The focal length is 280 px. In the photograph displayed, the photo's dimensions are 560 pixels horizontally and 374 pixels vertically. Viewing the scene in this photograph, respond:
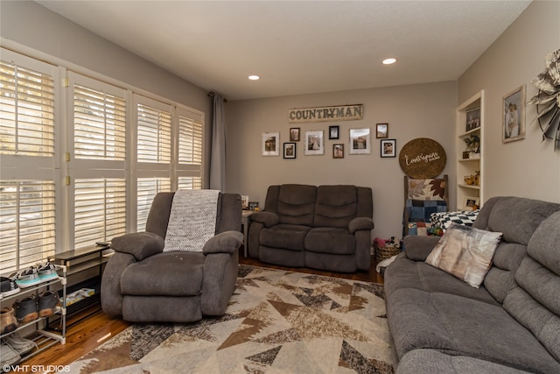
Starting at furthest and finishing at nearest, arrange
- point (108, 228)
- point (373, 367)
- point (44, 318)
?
point (108, 228), point (44, 318), point (373, 367)

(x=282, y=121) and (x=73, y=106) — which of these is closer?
(x=73, y=106)

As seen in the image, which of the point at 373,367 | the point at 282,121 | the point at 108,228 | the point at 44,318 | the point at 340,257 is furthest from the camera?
the point at 282,121

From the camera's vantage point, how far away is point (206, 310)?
7.28ft

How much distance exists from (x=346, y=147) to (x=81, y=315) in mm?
3721

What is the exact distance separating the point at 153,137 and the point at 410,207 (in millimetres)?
3439

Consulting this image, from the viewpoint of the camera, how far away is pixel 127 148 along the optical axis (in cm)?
302

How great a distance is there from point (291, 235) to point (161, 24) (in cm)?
262

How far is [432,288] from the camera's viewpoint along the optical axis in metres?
1.78

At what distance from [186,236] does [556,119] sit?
3.01 metres

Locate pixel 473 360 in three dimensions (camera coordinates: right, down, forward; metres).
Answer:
(0.74, 0.66, 1.08)

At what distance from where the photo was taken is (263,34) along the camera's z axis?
261cm

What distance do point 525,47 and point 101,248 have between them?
3.82 meters

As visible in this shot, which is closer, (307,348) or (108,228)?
(307,348)

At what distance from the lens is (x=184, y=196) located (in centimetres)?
304

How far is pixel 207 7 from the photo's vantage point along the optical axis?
2199 mm

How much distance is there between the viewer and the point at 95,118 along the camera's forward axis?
2.66 meters

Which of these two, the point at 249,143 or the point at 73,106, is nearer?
the point at 73,106

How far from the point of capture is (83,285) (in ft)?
8.35

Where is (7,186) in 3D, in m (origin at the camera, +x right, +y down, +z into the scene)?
(-1.93, -0.01, 2.01)

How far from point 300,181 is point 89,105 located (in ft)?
9.72

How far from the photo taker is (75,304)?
7.91 ft

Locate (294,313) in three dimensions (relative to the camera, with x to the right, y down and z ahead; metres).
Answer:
(0.12, 1.08, 2.44)
